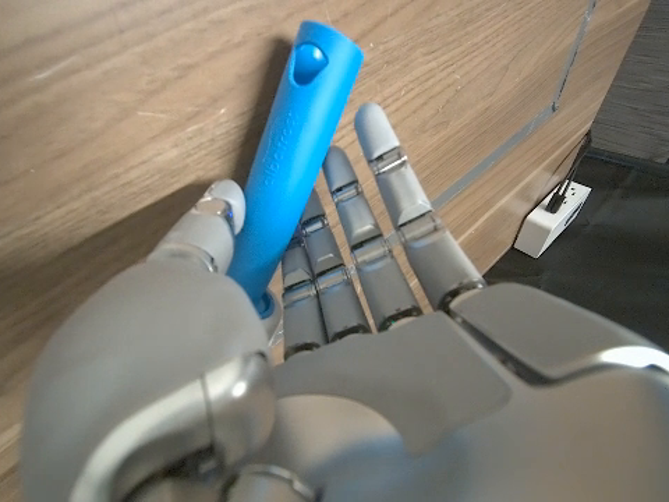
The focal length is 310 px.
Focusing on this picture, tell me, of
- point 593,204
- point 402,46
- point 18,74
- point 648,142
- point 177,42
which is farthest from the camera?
point 648,142

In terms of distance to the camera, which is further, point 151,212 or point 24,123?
point 151,212

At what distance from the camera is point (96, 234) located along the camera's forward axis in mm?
122

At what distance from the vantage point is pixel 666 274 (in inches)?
21.33

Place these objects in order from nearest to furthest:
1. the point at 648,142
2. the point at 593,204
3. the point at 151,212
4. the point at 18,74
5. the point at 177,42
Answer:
1. the point at 18,74
2. the point at 177,42
3. the point at 151,212
4. the point at 593,204
5. the point at 648,142

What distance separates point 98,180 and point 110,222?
0.057ft

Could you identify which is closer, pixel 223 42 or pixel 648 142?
pixel 223 42

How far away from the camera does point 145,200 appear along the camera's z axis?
5.09 inches

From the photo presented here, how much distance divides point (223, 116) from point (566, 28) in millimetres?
371

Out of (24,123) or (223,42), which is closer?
(24,123)

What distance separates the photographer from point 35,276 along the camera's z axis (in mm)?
112

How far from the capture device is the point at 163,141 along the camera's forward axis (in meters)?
0.124

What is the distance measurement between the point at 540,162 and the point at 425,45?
0.373 m

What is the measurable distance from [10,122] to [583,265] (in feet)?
2.354

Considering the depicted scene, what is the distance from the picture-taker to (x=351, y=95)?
0.600ft

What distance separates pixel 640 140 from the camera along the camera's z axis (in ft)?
4.998

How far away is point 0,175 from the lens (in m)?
0.093

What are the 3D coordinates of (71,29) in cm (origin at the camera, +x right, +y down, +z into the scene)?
(-8.3, -6.4, 9.1)

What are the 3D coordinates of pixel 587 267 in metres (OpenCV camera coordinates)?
(0.426, 0.026, 0.572)

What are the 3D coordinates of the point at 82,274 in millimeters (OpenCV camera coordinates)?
(-109, 9, 124)

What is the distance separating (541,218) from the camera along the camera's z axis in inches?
22.29

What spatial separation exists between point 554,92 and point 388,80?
30.5cm

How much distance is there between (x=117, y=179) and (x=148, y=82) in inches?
1.44
